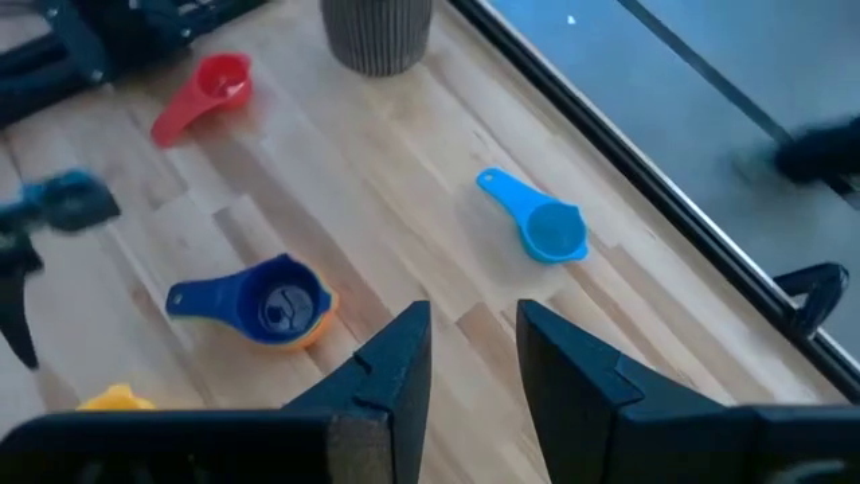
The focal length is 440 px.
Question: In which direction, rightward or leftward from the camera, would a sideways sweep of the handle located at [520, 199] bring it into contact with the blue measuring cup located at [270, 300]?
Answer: leftward

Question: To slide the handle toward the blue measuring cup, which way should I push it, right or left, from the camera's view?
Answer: left

